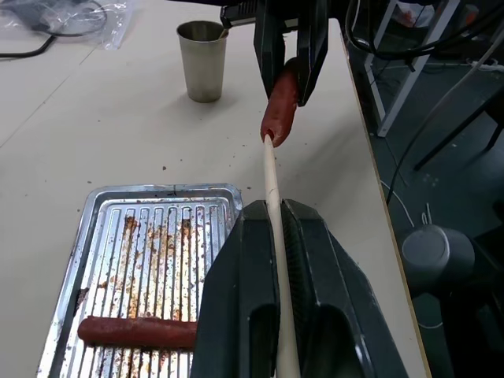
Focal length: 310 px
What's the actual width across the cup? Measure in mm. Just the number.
51

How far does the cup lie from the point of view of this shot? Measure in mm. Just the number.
375

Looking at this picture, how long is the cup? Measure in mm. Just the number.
102

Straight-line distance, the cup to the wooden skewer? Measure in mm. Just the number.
315

